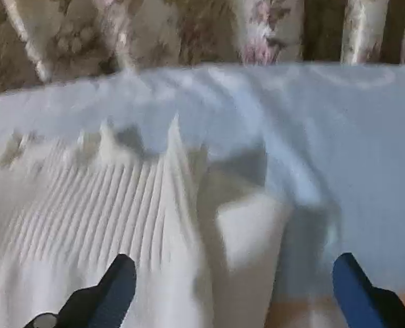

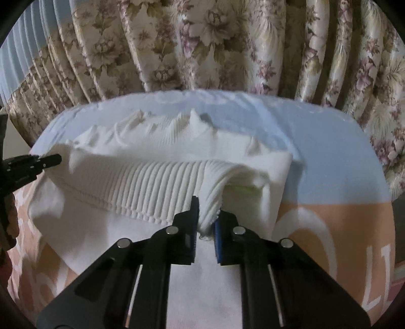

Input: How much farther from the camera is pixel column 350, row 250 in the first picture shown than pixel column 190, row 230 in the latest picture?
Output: 0.094 m
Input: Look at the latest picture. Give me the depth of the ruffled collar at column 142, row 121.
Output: 0.270 m
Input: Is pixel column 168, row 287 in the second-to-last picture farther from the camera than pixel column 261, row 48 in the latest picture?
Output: No
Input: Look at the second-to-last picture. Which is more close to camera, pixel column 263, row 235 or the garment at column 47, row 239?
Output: Pixel column 263, row 235
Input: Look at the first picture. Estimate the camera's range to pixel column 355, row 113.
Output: 0.245 m
